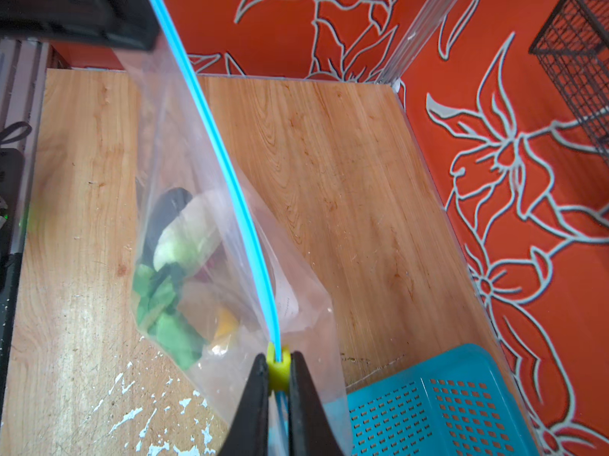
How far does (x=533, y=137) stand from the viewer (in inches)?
17.42

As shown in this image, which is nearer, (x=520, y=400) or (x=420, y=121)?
(x=520, y=400)

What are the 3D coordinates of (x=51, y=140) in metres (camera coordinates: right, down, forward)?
(-0.392, -0.127, 0.355)

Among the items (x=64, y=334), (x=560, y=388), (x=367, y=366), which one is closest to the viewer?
(x=64, y=334)

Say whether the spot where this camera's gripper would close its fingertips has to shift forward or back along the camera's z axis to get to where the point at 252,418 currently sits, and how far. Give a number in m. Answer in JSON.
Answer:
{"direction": "back", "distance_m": 0.031}

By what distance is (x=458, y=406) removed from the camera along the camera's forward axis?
38.3 cm

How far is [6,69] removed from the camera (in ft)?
1.199

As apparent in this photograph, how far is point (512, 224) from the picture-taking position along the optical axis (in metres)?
0.480

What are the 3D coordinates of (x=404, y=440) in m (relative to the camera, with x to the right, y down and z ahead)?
(0.139, 0.281, 0.388)

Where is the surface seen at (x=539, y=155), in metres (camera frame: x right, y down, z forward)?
(0.365, -0.107, 0.438)

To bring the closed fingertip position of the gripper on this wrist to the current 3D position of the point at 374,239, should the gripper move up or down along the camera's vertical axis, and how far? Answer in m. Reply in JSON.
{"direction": "up", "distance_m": 0.028}

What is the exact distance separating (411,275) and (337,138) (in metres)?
0.289

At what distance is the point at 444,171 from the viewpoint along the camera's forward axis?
58.6cm

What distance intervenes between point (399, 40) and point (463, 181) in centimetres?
34.1

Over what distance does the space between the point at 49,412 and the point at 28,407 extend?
0.072 ft

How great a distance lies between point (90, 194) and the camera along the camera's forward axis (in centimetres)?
35.0

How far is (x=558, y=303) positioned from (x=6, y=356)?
0.756 meters

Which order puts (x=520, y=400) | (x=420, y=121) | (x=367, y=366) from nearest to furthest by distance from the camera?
(x=367, y=366)
(x=520, y=400)
(x=420, y=121)

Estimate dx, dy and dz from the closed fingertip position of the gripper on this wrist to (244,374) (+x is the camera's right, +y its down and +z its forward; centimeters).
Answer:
(-2.2, 2.7, 4.4)

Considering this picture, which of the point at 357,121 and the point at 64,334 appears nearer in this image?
the point at 64,334

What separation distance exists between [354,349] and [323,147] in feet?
1.146

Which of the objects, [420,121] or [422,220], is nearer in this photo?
[422,220]

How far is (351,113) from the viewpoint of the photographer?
0.578m

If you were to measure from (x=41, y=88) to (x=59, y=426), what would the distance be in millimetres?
468

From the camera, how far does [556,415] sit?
0.457m

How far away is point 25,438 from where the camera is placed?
0.255 metres

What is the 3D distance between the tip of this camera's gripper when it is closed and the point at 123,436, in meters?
0.328
